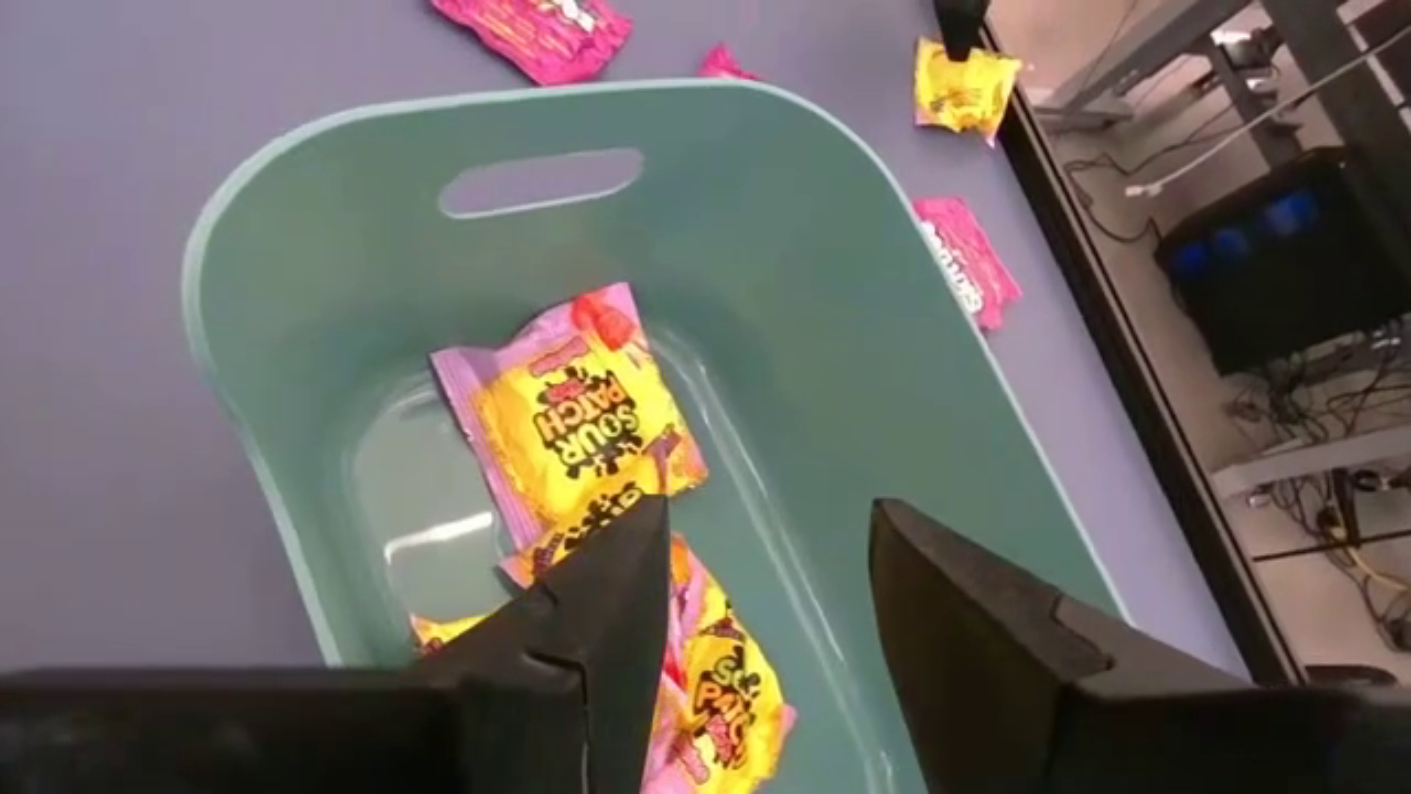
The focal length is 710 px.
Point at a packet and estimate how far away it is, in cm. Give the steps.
Pixel: (962, 89)
Edge pixels: (915, 78), (1007, 102)
Apparent size = √((1007 - 915)² + (102 - 78)²) = 95 px
True size ≈ 5.9 cm
Depth = focal length × true size / apparent size = 710 × 5.9 / 95 = 44.1 cm
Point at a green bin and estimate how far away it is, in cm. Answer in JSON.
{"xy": [834, 382], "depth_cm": 25.8}
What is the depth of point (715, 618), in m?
0.239
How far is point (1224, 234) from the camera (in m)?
2.062
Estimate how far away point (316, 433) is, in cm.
21.5
